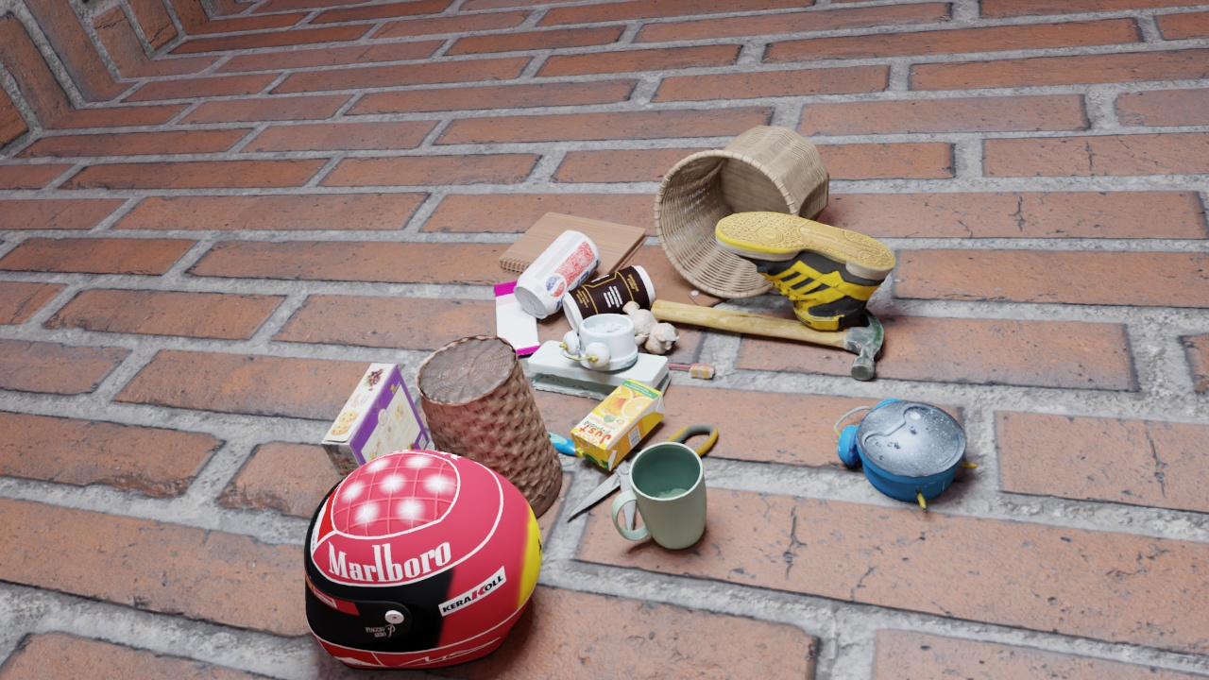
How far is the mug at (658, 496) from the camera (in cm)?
97.8
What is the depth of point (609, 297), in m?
1.280
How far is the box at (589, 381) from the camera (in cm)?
121.6
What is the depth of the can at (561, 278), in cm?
135.5
